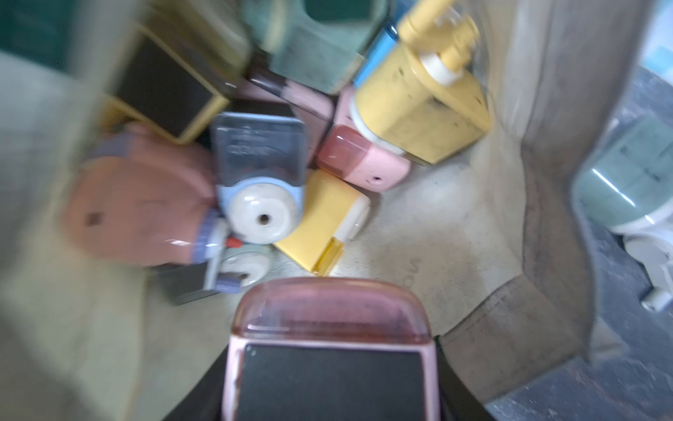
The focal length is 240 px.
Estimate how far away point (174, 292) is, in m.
0.18
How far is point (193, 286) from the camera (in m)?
0.17
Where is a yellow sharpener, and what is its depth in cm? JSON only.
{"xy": [335, 205], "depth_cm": 20.4}
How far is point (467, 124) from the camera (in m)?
0.16
